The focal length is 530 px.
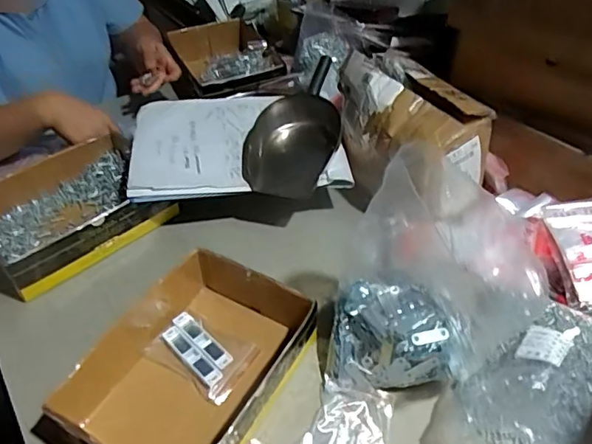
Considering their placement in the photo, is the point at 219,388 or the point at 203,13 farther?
the point at 203,13

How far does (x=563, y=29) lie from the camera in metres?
0.631

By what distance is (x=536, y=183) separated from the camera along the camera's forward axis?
0.889 m

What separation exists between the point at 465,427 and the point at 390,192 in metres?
0.262

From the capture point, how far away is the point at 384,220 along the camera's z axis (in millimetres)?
561

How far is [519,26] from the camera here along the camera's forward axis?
66.9 centimetres

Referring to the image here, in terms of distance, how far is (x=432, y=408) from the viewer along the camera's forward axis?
57.5 cm

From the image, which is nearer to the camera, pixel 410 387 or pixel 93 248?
pixel 410 387

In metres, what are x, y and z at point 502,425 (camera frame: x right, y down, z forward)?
(0.216, 0.213, 0.553)

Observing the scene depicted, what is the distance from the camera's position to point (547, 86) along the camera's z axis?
0.692m

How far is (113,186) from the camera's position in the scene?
0.826 m

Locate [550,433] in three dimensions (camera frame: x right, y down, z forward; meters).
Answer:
(0.263, 0.219, 0.546)

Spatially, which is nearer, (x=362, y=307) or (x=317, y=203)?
(x=362, y=307)

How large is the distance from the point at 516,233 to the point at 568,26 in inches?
10.58

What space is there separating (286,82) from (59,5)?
0.514m

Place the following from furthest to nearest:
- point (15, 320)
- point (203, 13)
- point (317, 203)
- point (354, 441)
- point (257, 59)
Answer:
point (203, 13)
point (257, 59)
point (317, 203)
point (15, 320)
point (354, 441)

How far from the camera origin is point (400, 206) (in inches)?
21.76

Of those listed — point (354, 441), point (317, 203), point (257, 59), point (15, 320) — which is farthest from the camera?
point (257, 59)

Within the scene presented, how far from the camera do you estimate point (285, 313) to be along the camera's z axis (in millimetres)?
635

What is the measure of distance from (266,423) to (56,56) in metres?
0.809

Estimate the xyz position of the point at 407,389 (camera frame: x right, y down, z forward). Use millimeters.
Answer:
(125, 186, 589)

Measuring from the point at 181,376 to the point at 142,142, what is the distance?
0.353 metres

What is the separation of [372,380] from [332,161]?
1.010 ft
